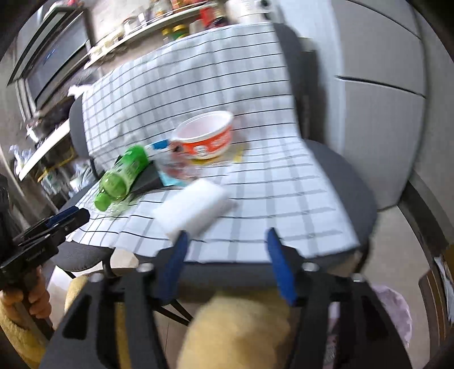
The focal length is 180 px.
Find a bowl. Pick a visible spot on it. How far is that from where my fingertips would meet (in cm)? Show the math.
Where the fingertips would meet: pixel (227, 239), depth ≈ 12.9 cm
Bowl: pixel (204, 136), depth ≈ 34.1 cm
Ahead = object depth - fingertip depth = 34.1 - 12.9 = 21.2 cm
Right of the fingertips ≈ -4.6 cm
Down from the fingertips ≈ -14.8 cm
Distance = sqrt(ahead^2 + right^2 + down^2) = sqrt(21.2^2 + (-4.6)^2 + (-14.8)^2) = 26.3 cm
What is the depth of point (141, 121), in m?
0.436
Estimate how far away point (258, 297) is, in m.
0.241
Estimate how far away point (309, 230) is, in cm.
19.5
